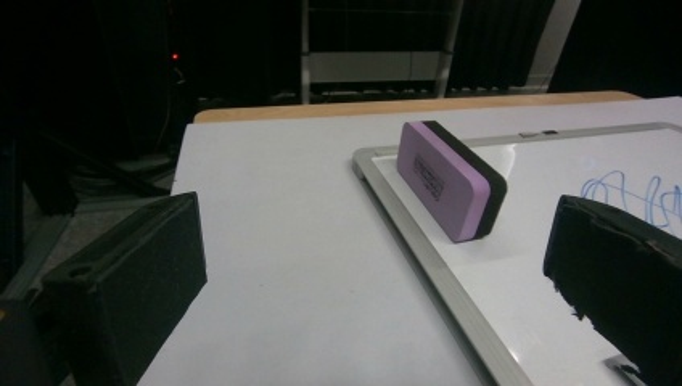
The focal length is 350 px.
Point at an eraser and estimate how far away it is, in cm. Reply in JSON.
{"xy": [457, 185], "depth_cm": 23.8}
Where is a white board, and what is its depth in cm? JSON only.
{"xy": [616, 168], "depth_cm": 35.8}
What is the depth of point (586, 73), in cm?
127.9
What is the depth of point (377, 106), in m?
0.530
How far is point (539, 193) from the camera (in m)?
0.308
